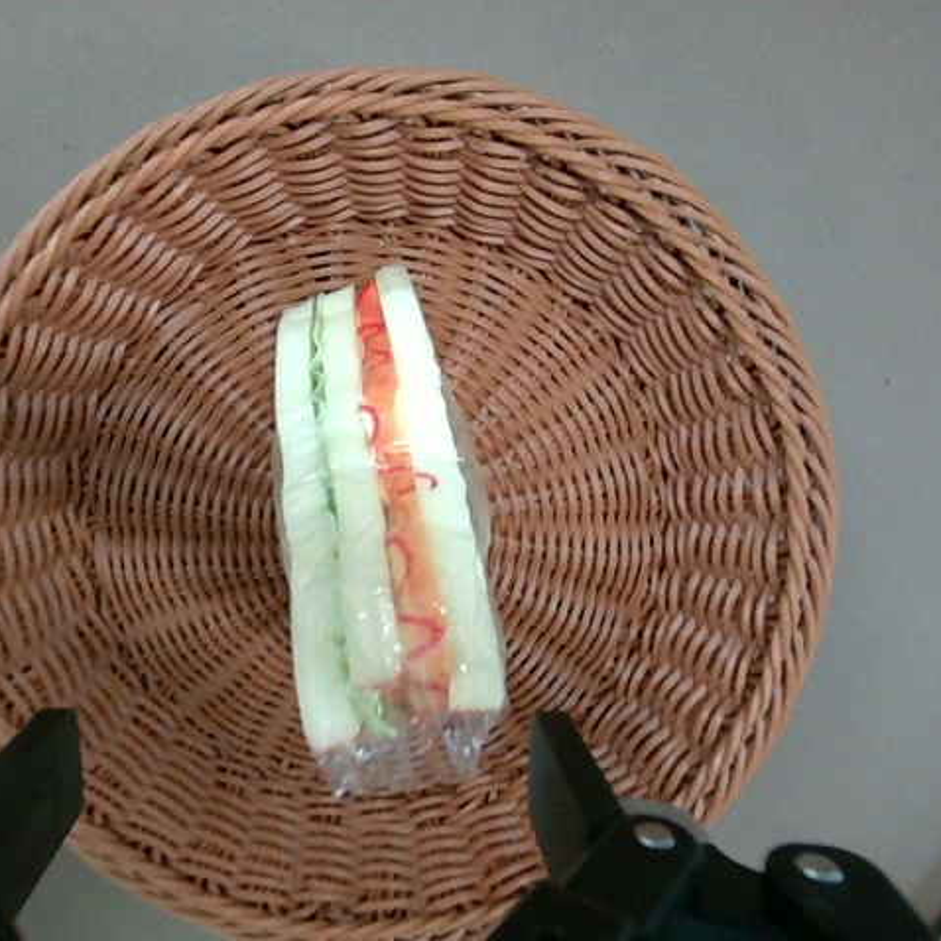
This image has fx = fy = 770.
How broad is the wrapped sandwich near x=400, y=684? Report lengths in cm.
approx. 5.3 cm

